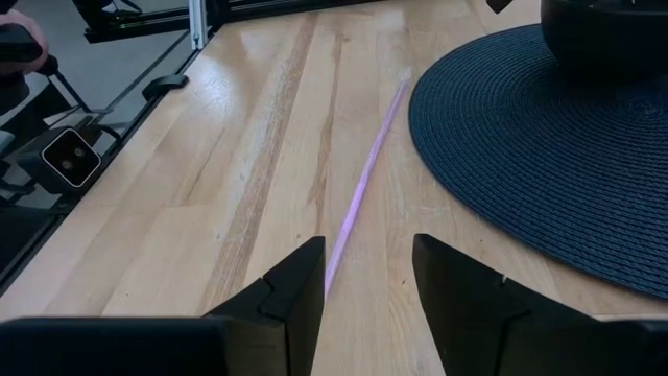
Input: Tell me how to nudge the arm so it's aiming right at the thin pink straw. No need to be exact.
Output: I'd say 0.01 m to the left and 0.07 m down.
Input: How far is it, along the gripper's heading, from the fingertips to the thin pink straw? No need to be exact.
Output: Roughly 0.10 m.
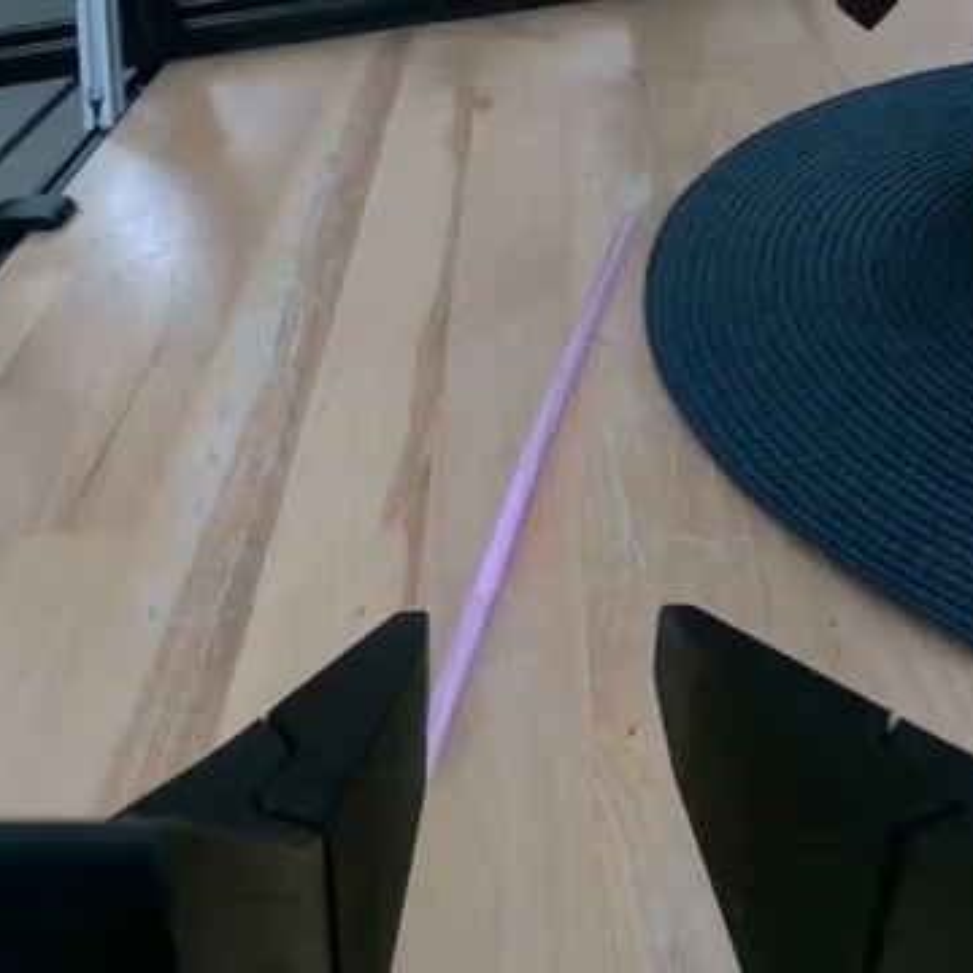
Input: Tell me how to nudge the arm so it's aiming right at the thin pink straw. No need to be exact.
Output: I'd say 0.01 m to the left and 0.07 m down.
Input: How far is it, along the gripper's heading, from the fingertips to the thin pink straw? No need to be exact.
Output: Roughly 0.10 m.
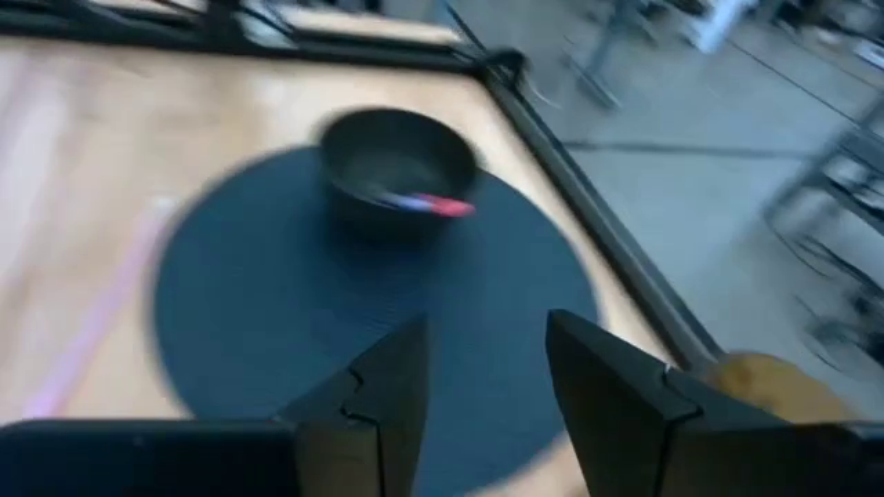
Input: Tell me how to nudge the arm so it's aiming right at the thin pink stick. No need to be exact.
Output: I'd say 0.24 m to the left and 0.12 m down.
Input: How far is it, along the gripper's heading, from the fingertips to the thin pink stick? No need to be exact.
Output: Roughly 0.12 m.
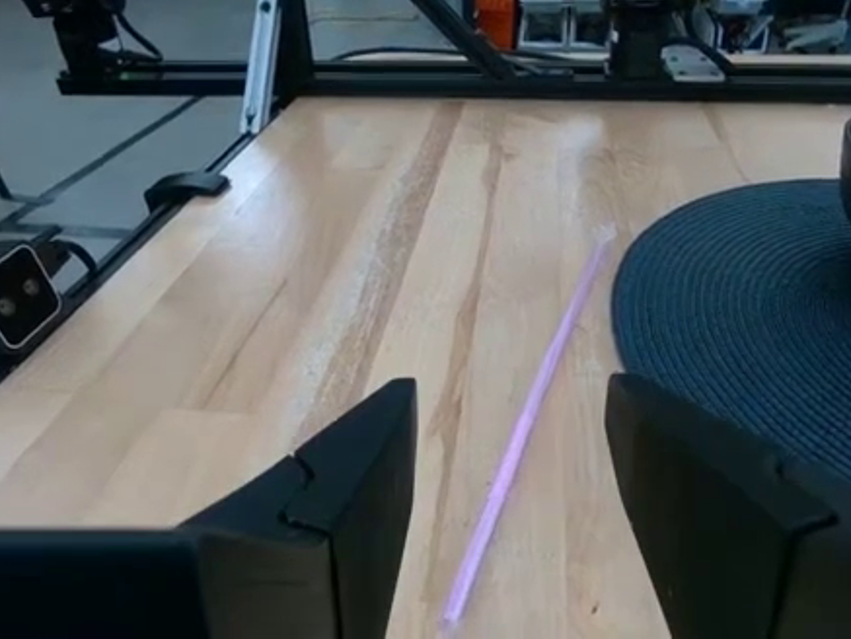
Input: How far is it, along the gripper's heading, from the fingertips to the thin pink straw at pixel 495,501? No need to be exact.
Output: Roughly 0.11 m.
